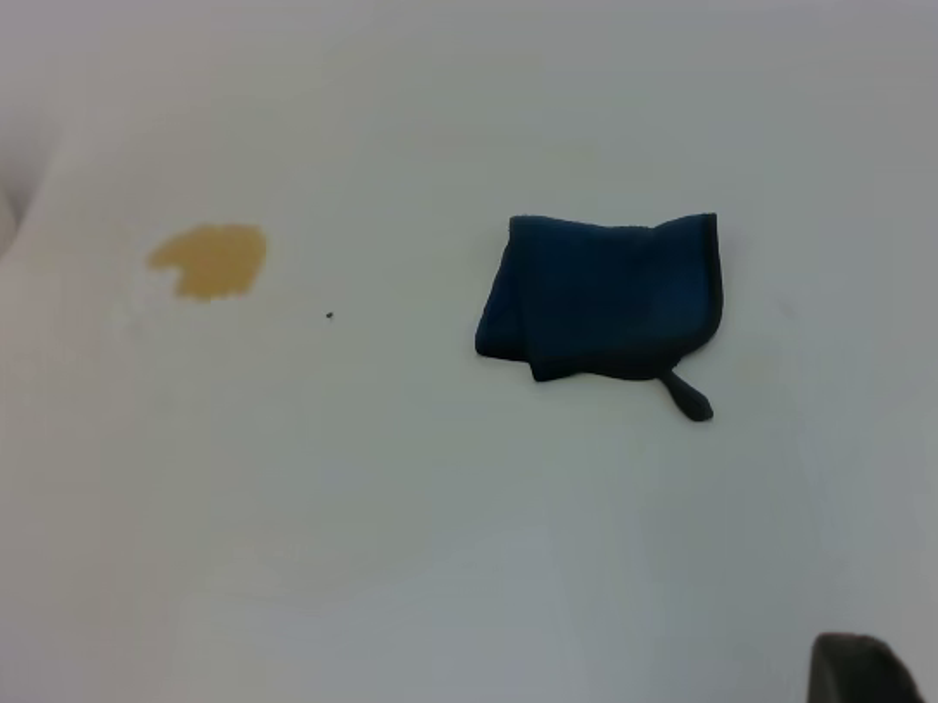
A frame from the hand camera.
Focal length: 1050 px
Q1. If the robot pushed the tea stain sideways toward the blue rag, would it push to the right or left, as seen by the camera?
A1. Right

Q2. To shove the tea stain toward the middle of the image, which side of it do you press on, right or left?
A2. Left

